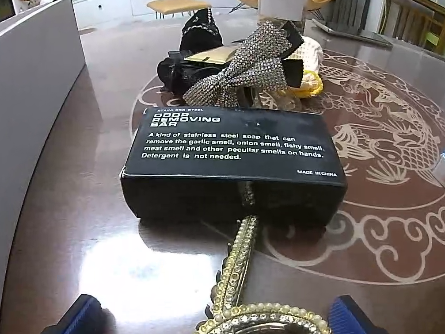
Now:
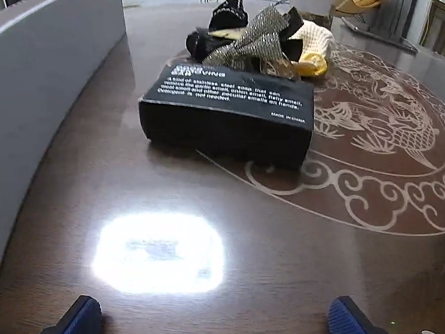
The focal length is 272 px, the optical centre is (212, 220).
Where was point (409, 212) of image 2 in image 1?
[435, 249]
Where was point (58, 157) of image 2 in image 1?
[30, 241]
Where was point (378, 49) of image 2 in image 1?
[353, 49]
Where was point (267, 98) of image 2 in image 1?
[284, 148]
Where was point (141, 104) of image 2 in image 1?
[125, 179]
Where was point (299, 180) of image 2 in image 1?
[325, 241]
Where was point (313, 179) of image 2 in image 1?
[339, 237]
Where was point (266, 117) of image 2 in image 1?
[293, 177]
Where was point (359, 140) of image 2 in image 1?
[373, 171]
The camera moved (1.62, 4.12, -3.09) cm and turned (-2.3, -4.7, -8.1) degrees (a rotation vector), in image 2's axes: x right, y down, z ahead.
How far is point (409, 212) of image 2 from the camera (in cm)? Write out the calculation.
In image 1: (435, 249)
Lens distortion: too large to triangulate
Depth by eye ≈ 15.5 cm
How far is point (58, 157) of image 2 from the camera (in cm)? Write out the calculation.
In image 1: (30, 241)
Lens distortion: too large to triangulate
Depth by eye ≈ 18.5 cm
